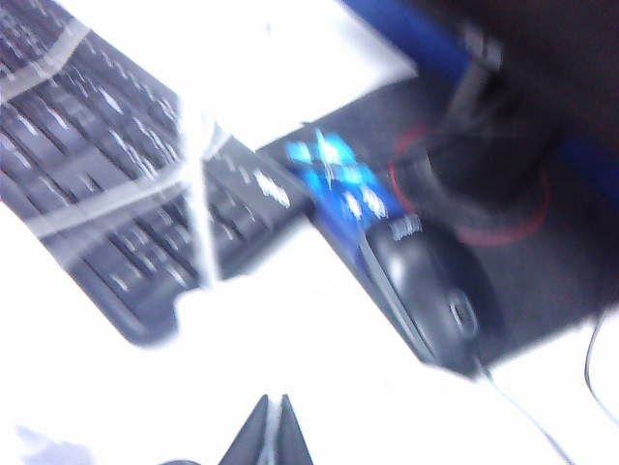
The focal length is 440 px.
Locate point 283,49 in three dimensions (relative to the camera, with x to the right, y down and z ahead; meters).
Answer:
(-0.033, -0.193, 0.472)

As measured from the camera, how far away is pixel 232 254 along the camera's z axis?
0.280 metres

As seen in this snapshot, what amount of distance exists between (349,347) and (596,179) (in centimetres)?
23.9

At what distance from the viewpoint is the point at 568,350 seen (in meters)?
0.282

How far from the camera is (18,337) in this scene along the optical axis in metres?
0.268

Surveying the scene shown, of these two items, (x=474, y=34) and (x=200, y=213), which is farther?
(x=200, y=213)

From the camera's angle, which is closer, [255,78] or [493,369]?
[493,369]

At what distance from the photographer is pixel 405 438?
0.243 meters

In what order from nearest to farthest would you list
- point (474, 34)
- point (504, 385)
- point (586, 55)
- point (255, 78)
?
point (586, 55), point (474, 34), point (504, 385), point (255, 78)

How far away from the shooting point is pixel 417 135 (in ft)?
1.252

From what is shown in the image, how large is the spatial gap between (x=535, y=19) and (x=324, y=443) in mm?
230

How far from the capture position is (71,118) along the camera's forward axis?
341 millimetres

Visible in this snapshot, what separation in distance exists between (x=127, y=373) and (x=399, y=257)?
0.175 meters

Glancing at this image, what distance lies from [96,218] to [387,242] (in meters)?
0.192

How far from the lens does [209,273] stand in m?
0.274

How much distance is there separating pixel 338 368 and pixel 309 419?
0.112ft

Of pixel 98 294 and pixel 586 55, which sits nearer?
pixel 586 55

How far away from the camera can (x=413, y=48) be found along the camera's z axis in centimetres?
45.5

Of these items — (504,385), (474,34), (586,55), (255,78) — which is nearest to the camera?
(586,55)

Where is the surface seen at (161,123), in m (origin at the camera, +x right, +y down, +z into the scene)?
(-0.119, -0.083, 0.340)

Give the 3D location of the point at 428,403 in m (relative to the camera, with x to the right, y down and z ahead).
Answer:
(0.066, 0.099, 0.255)

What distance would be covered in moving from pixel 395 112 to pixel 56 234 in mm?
287

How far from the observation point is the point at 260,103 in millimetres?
411
